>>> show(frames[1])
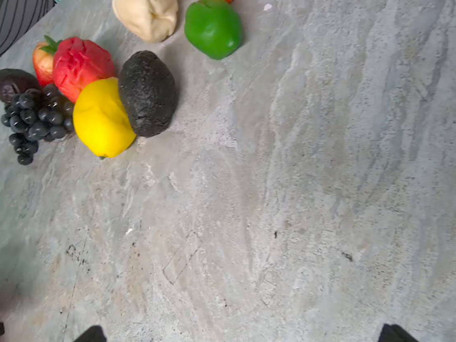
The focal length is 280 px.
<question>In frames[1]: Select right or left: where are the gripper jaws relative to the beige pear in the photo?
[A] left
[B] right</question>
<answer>[B] right</answer>
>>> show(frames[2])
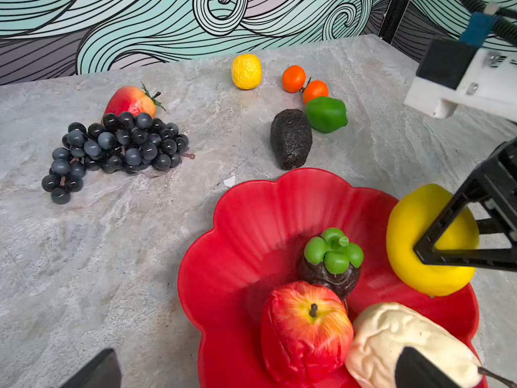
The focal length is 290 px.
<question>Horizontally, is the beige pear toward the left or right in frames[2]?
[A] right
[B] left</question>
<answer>[A] right</answer>
